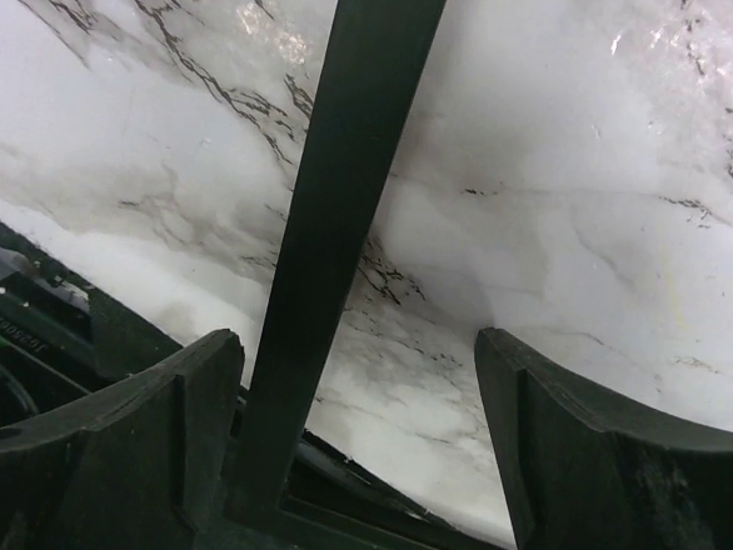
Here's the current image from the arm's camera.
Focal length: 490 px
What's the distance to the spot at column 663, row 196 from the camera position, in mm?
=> 119 millimetres.
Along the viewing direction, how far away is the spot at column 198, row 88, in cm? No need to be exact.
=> 13 centimetres.
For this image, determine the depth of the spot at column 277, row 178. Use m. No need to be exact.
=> 0.14 metres.
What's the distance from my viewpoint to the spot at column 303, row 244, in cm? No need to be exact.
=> 13 centimetres.
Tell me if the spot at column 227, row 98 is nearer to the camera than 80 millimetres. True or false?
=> False.
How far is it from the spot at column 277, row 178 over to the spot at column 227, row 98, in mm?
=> 24 millimetres.
